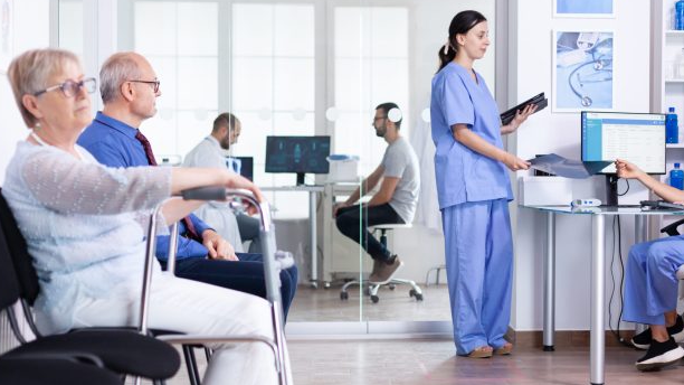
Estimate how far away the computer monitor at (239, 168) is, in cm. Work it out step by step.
Opposite edges: (226, 165), (253, 165)
Actual size ≈ 14.8 cm
Size in pixels = 253 − 226 = 27 px
Focal length ≈ 980 px
Distance from the camera = focal length × actual size ÷ size in pixels = 980 × 14.8 ÷ 27 = 537.2 cm
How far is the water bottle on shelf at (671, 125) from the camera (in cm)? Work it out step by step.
Opposite edges: (672, 106), (672, 144)
Actual size ≈ 19.9 cm
Size in pixels = 144 − 106 = 38 px
Distance from the camera = focal length × actual size ÷ size in pixels = 980 × 19.9 ÷ 38 = 513.2 cm
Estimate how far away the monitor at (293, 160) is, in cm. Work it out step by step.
Opposite edges: (265, 161), (328, 161)
Actual size ≈ 34.4 cm
Size in pixels = 328 − 265 = 63 px
Distance from the camera = focal length × actual size ÷ size in pixels = 980 × 34.4 ÷ 63 = 535.1 cm
